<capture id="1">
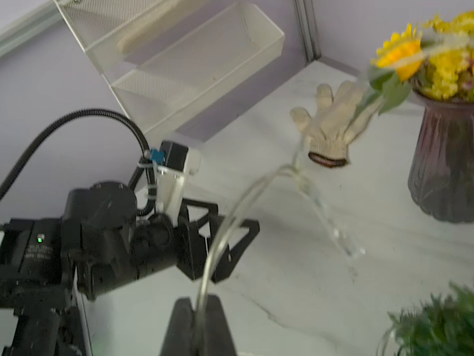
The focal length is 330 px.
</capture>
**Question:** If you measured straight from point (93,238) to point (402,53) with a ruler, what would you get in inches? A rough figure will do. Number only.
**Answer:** 15

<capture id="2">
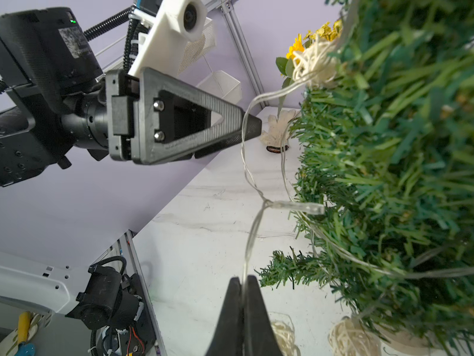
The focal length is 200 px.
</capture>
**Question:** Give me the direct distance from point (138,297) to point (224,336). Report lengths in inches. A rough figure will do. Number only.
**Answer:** 21

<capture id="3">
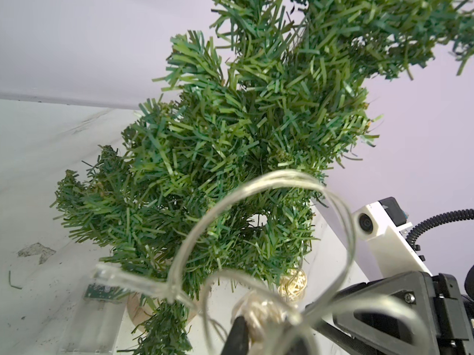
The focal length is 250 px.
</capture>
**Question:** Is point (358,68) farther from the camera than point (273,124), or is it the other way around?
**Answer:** point (273,124)

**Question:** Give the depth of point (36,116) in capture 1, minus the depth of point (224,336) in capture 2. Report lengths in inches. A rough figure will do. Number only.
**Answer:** 21

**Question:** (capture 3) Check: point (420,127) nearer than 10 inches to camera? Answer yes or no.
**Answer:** No

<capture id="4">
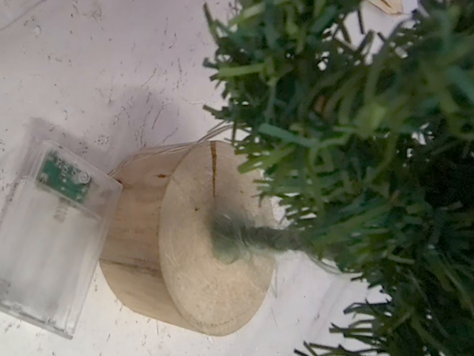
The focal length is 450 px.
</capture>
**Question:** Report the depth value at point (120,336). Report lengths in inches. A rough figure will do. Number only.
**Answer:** 10

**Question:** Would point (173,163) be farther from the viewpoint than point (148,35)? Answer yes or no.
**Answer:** No

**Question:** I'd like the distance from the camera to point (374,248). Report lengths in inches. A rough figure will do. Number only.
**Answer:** 6

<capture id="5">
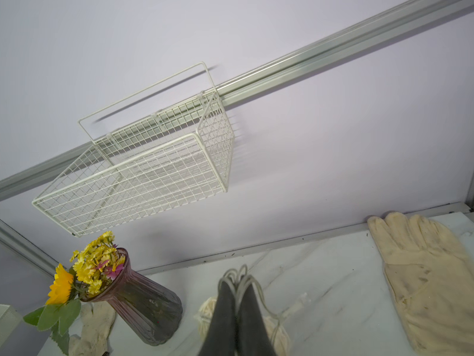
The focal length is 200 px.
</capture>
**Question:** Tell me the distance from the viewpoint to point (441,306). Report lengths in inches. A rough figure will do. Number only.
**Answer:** 13

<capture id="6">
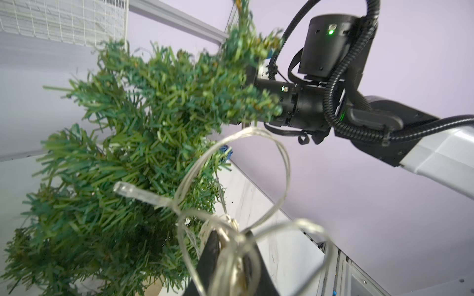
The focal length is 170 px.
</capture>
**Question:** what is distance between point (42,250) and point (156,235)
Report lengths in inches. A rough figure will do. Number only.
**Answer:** 4

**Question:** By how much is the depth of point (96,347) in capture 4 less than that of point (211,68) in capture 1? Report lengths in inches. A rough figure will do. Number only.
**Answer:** 16

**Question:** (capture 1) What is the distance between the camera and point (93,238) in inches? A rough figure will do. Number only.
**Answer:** 13

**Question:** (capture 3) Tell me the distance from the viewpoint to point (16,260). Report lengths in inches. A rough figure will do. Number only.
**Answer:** 13

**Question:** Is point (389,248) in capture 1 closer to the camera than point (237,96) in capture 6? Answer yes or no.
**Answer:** No

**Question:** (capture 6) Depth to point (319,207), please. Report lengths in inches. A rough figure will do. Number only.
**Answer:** 24

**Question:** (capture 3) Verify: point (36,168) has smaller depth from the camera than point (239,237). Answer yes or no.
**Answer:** No

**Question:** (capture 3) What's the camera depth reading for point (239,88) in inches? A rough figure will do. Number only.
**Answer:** 6

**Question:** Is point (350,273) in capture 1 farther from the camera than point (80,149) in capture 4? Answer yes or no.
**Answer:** Yes

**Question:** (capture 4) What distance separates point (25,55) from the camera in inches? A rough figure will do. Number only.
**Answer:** 8

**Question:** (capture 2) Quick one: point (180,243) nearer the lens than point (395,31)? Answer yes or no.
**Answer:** No

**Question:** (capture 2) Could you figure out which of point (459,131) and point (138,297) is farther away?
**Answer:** point (138,297)

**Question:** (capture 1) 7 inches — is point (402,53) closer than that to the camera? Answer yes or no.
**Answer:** No

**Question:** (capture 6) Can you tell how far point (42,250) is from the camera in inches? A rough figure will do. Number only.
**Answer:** 5

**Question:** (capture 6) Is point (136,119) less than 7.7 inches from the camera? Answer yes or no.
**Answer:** Yes

